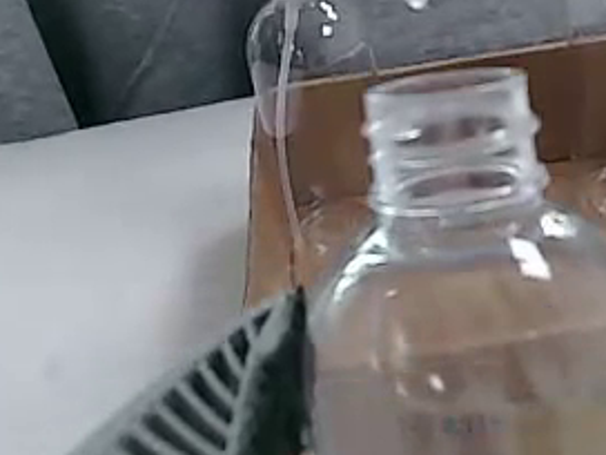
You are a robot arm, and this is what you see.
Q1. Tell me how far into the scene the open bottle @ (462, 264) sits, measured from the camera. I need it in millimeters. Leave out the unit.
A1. 115

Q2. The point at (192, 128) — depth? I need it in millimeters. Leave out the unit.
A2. 508

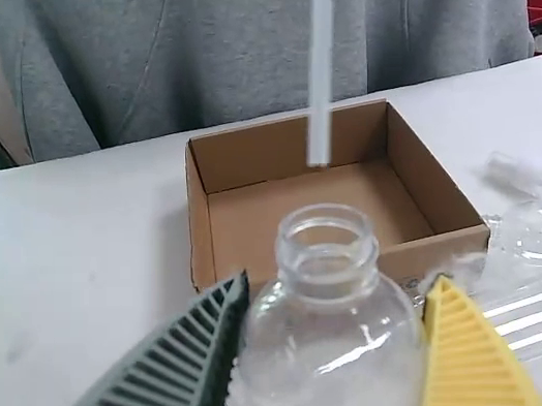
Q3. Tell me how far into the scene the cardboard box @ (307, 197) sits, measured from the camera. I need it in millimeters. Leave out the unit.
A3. 402

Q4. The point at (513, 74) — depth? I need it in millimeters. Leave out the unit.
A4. 517

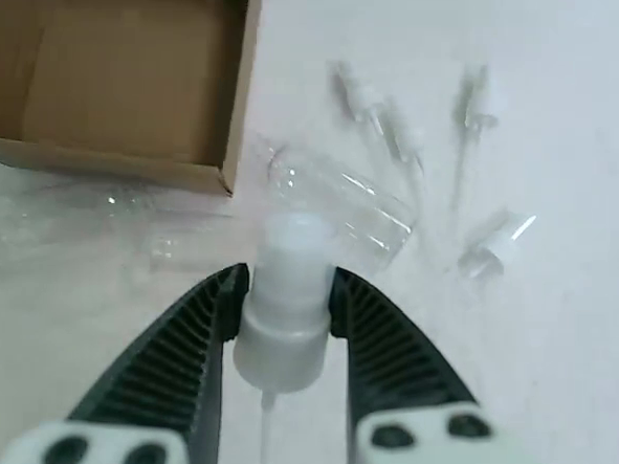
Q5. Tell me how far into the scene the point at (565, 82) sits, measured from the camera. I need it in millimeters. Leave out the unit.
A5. 362

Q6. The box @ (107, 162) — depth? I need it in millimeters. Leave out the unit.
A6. 297

